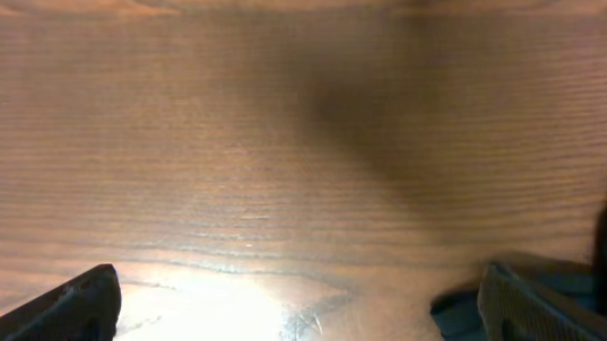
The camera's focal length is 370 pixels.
(1) Estimate depth: the spot at (x=376, y=245).
Solution: Approximately 22.8 cm
(2) Kindly provide the distance between the spot at (x=574, y=209) and the spot at (x=375, y=158).
Solution: Approximately 12.9 cm
(3) How far do you reckon the spot at (x=308, y=282) is from the spot at (x=126, y=253)?
Solution: Approximately 11.3 cm
